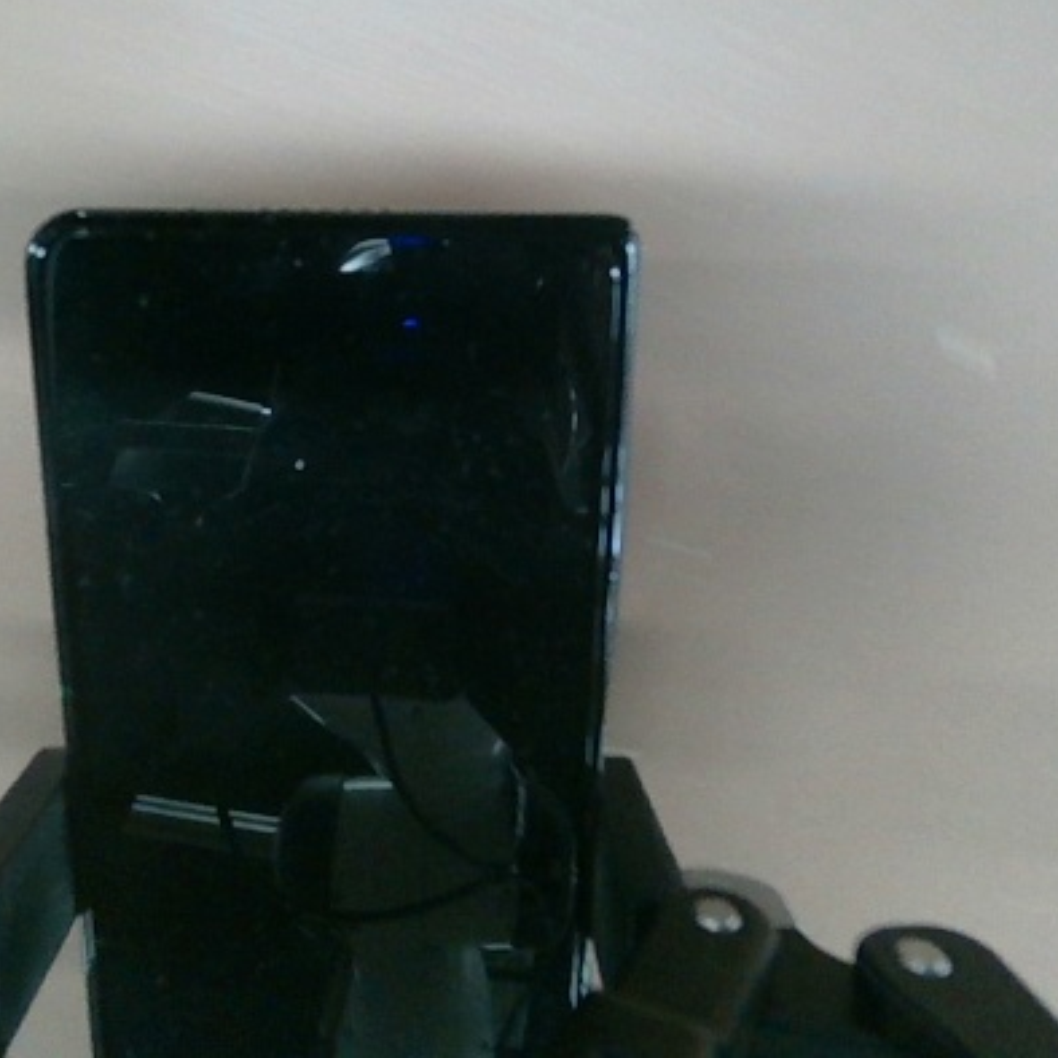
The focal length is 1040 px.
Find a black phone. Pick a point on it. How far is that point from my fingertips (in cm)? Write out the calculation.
Where the fingertips would meet: at (343, 796), depth: about 16.4 cm
Black phone: at (337, 428), depth: about 12.2 cm
Forward = object depth - fingertip depth = 12.2 - 16.4 = -4.2 cm
Right of the fingertips: about 0.2 cm
Down from the fingertips: about -5.9 cm
Straight-line distance = sqrt(forward^2 + right^2 + down^2) = sqrt((-4.2)^2 + 0.2^2 + (-5.9)^2) = 7.2 cm
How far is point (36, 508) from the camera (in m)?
0.192
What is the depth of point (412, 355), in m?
0.119
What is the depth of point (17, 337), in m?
0.183
